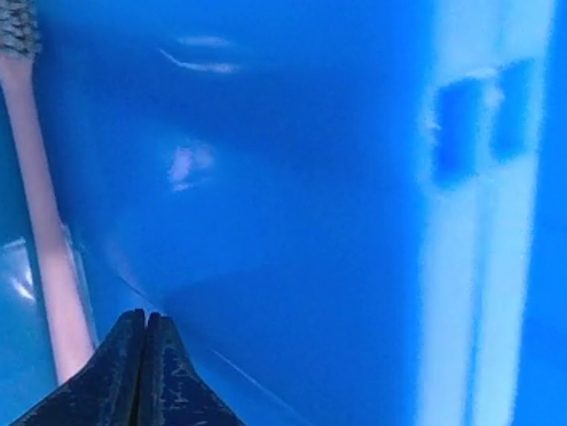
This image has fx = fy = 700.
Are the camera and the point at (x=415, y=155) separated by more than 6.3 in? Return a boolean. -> False
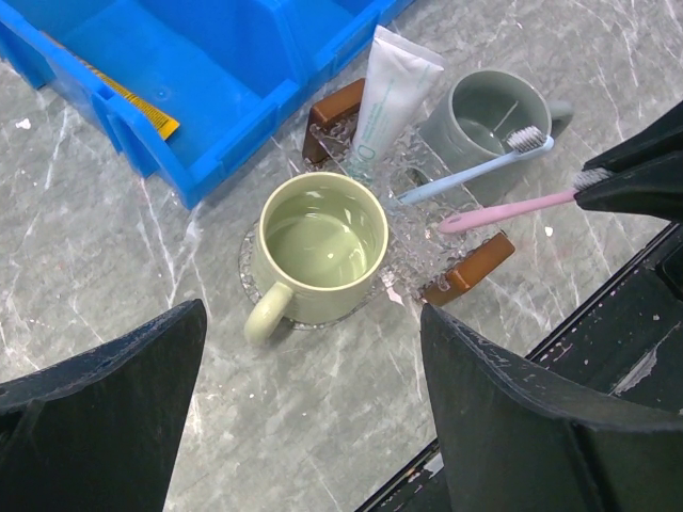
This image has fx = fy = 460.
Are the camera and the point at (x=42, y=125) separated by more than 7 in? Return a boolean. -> True
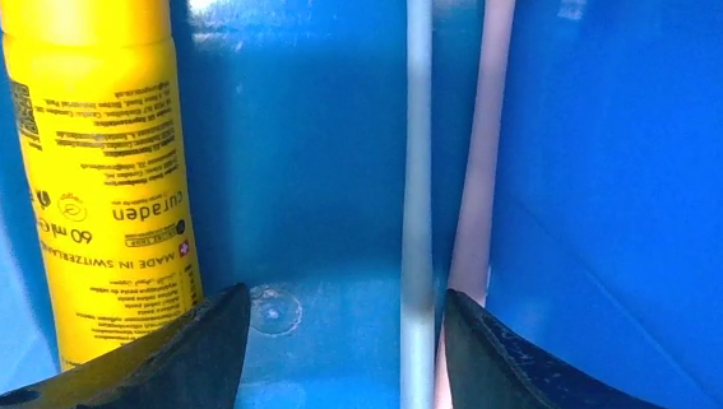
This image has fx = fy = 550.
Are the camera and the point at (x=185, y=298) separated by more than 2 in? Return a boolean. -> True
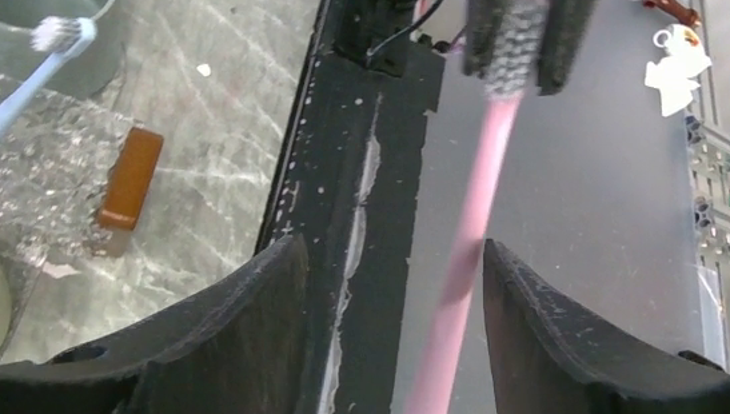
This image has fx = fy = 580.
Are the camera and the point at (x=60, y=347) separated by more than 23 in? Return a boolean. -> False
